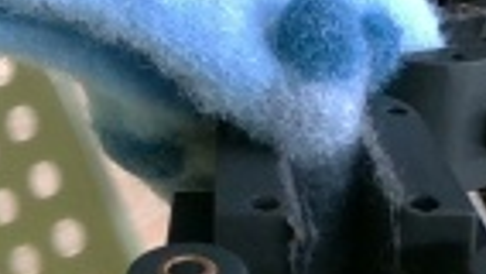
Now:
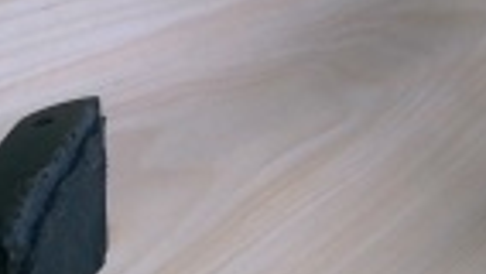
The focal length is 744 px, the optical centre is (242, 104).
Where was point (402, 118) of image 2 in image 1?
hidden
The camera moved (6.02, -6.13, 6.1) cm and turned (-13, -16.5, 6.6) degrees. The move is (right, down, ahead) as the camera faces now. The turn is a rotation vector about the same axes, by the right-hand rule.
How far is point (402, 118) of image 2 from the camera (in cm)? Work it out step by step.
In image 1: hidden, so can't triangulate
Estimated depth ≈ 31.2 cm
